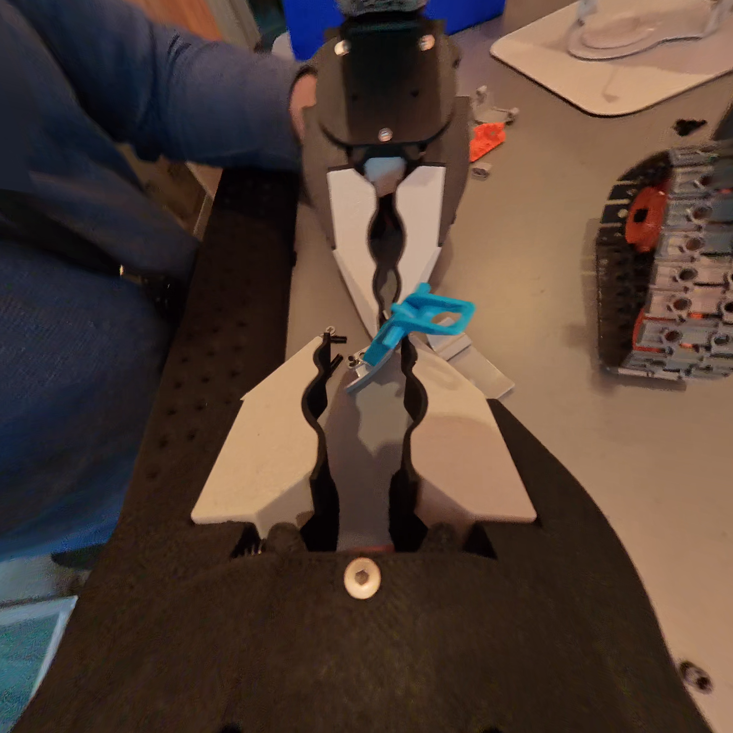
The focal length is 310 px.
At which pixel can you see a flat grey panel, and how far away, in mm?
(472, 365), 193 mm

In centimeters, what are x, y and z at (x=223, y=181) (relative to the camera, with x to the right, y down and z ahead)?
(-16.5, -21.2, 35.4)

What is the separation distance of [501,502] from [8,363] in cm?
24.1

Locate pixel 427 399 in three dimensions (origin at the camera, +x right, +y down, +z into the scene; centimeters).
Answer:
(1.9, 1.0, 9.3)

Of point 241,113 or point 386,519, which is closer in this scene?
point 386,519

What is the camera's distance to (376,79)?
0.507ft

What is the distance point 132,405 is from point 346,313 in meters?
0.173

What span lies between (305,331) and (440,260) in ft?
0.393

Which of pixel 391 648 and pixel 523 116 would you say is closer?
pixel 391 648

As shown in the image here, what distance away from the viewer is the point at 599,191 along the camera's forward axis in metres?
0.230

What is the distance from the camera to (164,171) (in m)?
2.214

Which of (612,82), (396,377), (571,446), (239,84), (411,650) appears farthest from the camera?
(612,82)

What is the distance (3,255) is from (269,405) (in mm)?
196

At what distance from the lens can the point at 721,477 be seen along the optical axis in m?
0.138

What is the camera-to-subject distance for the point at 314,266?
27.7 centimetres

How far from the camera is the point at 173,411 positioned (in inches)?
8.45

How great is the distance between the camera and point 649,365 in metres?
0.141

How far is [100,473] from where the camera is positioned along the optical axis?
237 millimetres
